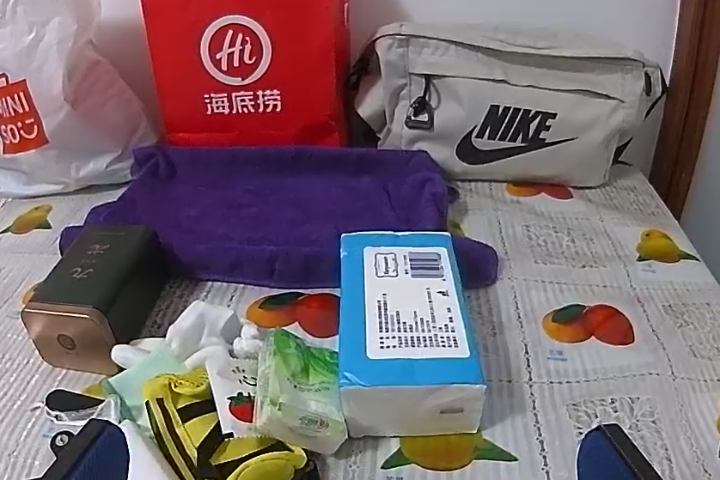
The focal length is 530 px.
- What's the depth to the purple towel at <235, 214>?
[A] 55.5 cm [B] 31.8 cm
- [A] 55.5 cm
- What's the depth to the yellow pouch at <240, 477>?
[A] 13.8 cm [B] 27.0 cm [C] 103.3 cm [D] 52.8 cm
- [B] 27.0 cm
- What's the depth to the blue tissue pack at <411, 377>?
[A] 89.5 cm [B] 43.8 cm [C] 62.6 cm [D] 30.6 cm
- [D] 30.6 cm
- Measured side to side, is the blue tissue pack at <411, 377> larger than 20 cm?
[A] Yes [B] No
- [B] No
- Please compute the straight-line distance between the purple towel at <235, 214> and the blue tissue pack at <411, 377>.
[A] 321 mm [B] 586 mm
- [A] 321 mm
